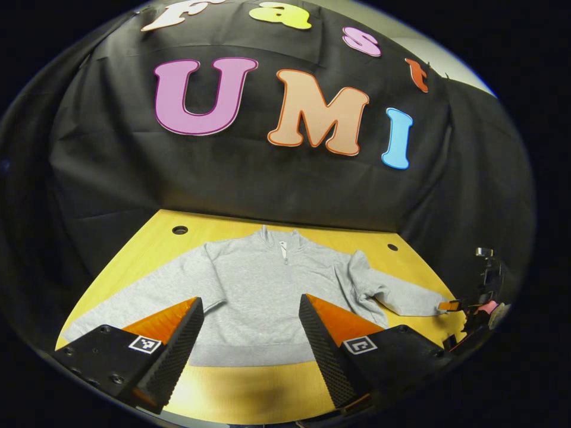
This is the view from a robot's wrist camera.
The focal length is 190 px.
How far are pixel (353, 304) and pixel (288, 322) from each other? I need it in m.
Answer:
0.167 m.
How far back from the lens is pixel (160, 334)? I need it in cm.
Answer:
6.5 cm.
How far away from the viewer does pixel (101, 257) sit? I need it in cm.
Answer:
47.4 cm.
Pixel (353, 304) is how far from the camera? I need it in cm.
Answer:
38.1 cm.
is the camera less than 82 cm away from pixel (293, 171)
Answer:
Yes.
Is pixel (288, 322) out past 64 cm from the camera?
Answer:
No.
